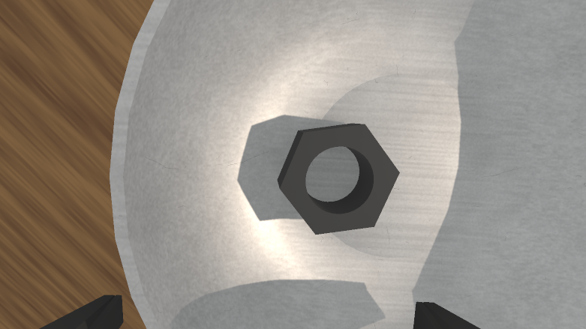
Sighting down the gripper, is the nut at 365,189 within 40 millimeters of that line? No
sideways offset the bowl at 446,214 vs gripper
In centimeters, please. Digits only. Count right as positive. 6.5
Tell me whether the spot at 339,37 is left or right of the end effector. right
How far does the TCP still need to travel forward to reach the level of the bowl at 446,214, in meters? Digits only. 0.016
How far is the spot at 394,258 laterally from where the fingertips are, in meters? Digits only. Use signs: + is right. 0.046
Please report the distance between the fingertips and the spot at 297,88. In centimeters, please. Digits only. 7.6
